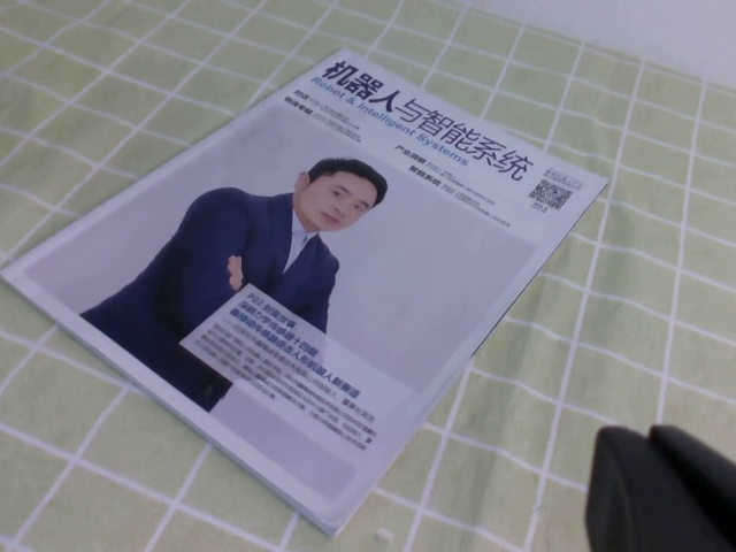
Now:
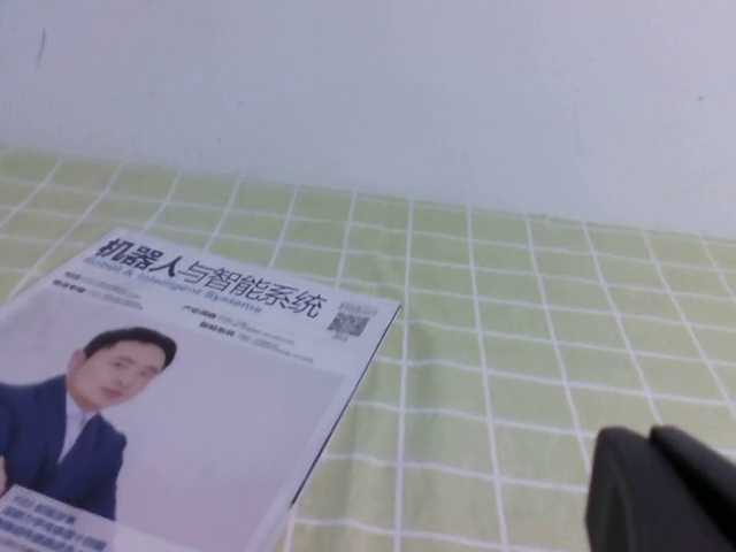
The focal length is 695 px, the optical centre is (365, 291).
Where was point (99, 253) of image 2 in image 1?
[326, 74]
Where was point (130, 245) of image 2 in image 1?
[354, 70]
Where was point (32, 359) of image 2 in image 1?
[266, 172]
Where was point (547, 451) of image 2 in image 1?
[722, 363]
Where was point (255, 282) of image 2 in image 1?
[466, 131]
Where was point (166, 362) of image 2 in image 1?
[377, 200]
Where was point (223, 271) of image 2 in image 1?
[437, 114]
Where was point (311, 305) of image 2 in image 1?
[516, 166]
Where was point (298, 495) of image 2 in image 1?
[478, 348]
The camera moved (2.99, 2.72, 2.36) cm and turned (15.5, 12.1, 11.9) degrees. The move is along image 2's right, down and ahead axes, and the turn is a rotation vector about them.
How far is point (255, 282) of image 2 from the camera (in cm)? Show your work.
Same point in image 1: (466, 131)
Lens distortion: small
Corrected for the turn = (466, 131) rotated by (-15.5, -12.1, -11.9) degrees = (303, 320)
Parallax in x = 303 - 255 = 48 px
Pixels from centre = 303 - 365 = -62 px
Depth = (focal length * move right - pixels from centre * move ahead) / parallax = (695 * 2.99 - (-62) * 2.36) / 48 = (2078.05 - (-146.32)) / 48 = 2224.37 / 48 = 46.3 cm
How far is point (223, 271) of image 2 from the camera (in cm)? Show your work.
Same point in image 1: (437, 114)
Lens distortion: small
Corrected for the turn = (437, 114) rotated by (-15.5, -12.1, -11.9) degrees = (272, 309)
Parallax in x = 272 - 223 = 49 px
Pixels from centre = 272 - 365 = -93 px
Depth = (focal length * move right - pixels from centre * move ahead) / parallax = (695 * 2.99 - (-93) * 2.36) / 49 = (2078.05 - (-219.48)) / 49 = 2297.53 / 49 = 46.9 cm
